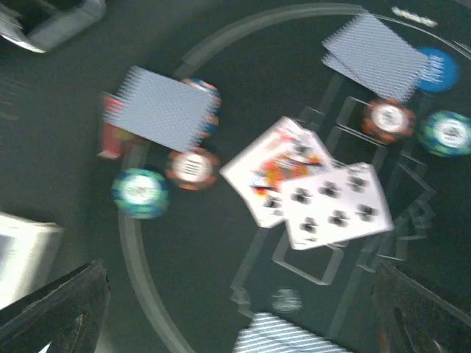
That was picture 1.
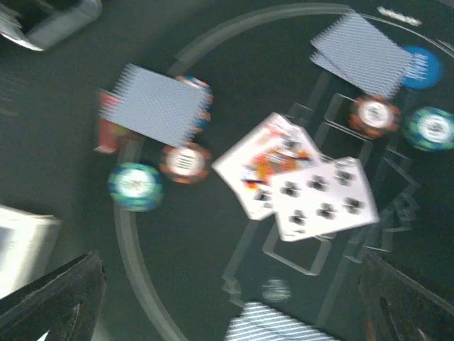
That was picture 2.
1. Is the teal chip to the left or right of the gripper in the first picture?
left
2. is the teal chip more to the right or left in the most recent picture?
left
